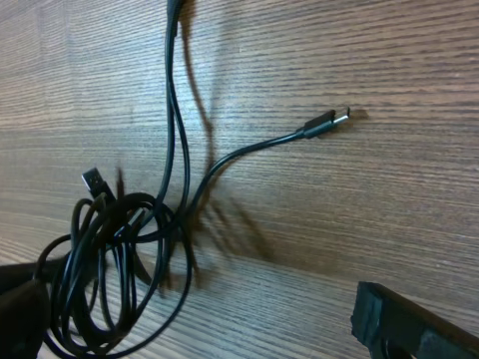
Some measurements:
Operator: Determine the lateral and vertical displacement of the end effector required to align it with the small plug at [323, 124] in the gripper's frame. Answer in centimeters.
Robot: right by 5.7 centimeters, up by 3.0 centimeters
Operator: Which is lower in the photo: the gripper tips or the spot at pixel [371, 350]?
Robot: the spot at pixel [371, 350]
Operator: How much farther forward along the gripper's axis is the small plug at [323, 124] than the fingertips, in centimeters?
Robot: 8.4 centimeters
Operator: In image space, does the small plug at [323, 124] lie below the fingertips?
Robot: no
